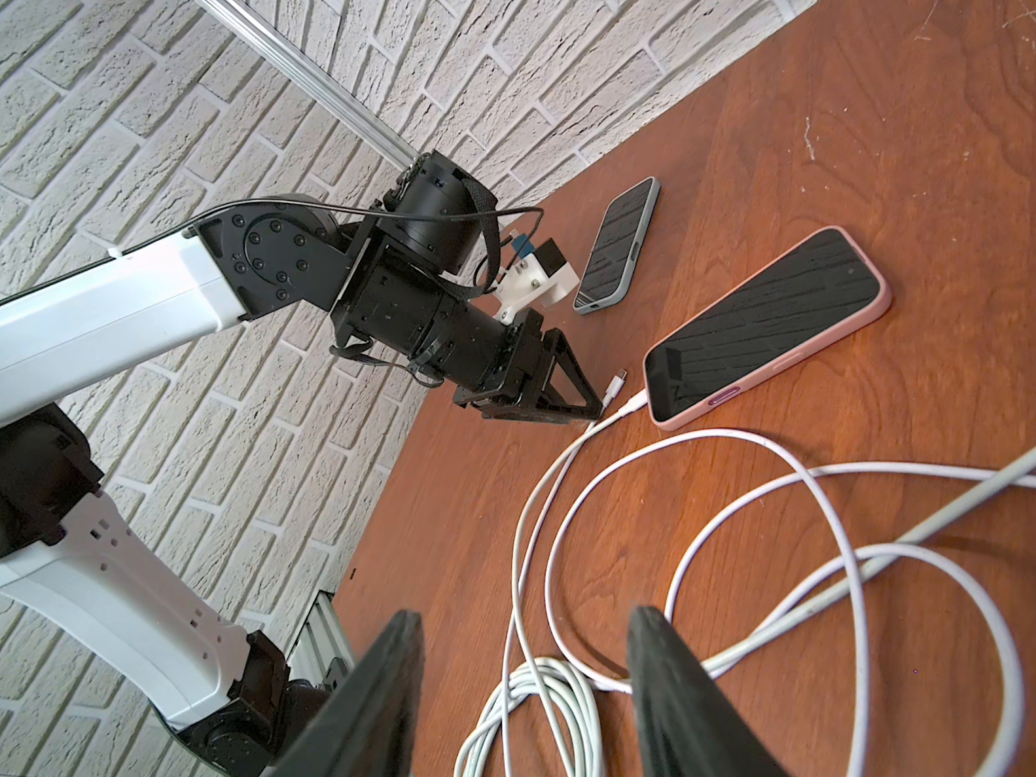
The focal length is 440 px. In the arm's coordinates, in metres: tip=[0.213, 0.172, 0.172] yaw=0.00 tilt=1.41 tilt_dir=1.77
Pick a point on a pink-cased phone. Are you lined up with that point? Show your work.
Pink-cased phone: at (875, 307)
Going straight down, the gripper lands at: (850, 758)
Gap right in the picture: about 0.101 m
Gap up in the picture: about 0.165 m
Picture right, in the arm's axes = (cos(yaw), sin(yaw)) = (cos(0.00), sin(0.00)) = (1.000, 0.000)
Picture up, in the arm's axes = (-sin(yaw), cos(yaw)) = (0.000, 1.000)
Move = gap right * picture right + gap up * picture up = 0.101 * (1.000, 0.000) + 0.165 * (0.000, 1.000) = (0.101, 0.165) m
Target = tip + move = (0.213, 0.172) + (0.101, 0.165) = (0.314, 0.337) m
Length of the move = sqrt(0.101^2 + 0.165^2) = 0.193 m
Lined up (within 0.02 m)? 0.193 >= 0.02, so no
